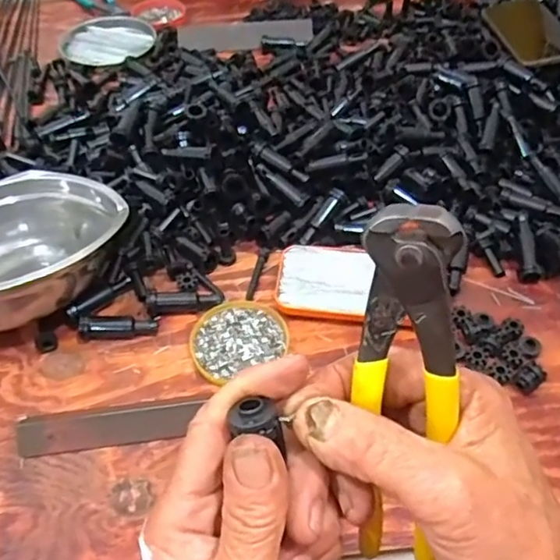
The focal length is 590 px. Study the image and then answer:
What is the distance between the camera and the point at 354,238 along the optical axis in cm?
58.3

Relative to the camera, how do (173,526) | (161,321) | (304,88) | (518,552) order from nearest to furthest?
1. (518,552)
2. (173,526)
3. (161,321)
4. (304,88)

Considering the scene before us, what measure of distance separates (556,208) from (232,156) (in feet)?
1.112

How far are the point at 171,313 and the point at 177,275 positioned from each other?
1.56 inches

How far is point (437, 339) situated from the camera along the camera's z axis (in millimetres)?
209

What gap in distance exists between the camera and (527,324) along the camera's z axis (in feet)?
1.758

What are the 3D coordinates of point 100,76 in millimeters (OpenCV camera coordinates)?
(-245, -278, 806)

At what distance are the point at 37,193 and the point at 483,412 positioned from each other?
442mm

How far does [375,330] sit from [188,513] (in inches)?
3.88

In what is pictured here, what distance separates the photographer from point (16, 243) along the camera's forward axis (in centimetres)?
56.6

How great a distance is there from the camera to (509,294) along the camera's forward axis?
559mm

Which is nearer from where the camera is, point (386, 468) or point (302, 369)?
point (386, 468)

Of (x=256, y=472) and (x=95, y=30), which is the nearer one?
(x=256, y=472)

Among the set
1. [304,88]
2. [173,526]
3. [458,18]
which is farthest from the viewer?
[458,18]

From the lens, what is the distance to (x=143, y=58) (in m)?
0.838

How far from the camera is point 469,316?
0.527 m

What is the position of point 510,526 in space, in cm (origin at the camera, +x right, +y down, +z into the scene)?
(7.7, 8.3, 19.9)

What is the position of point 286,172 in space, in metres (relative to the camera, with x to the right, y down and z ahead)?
(0.007, -0.112, 0.621)

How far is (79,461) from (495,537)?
34.7 cm

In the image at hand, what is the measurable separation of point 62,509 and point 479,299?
39.4 centimetres

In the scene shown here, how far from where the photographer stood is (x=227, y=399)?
0.227 metres

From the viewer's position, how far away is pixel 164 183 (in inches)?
23.91

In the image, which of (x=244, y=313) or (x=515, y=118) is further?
(x=515, y=118)
